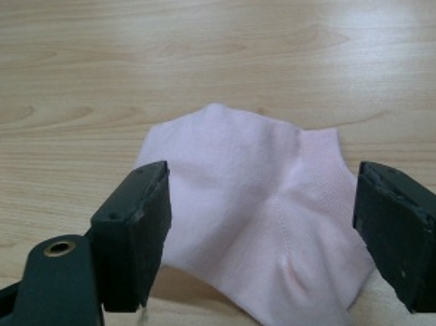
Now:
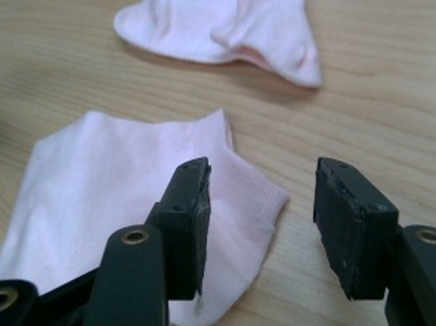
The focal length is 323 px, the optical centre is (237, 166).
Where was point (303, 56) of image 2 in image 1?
out of view
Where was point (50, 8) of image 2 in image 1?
out of view
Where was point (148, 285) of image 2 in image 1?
on the gripper
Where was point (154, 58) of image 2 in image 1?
out of view
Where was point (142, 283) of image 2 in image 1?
on the gripper
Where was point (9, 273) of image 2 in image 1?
out of view
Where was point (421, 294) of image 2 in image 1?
on the gripper
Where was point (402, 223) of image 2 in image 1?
on the gripper
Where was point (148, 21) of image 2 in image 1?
out of view
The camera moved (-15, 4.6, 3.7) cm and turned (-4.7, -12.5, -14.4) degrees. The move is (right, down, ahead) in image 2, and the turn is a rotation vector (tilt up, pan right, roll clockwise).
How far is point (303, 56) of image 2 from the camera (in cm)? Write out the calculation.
In image 1: out of view, so can't triangulate
Estimated depth ≈ 15.4 cm
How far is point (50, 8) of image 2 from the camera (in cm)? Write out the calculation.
In image 1: out of view, so can't triangulate
Estimated depth ≈ 29.5 cm
